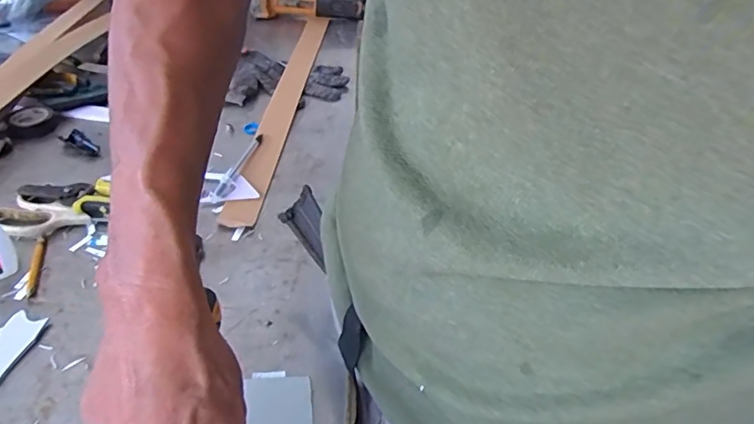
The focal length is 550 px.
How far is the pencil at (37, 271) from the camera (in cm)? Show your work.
Edge pixels: (42, 237), (28, 298)
Real size parallel to the image plane ~ 5.7 cm
Apparent size = sqrt((42 - 28)**2 + (298 - 237)**2) = 63 px
Distance from the camera = focal length * real size / apparent size = 550 * 5.7 / 63 = 49.8 cm
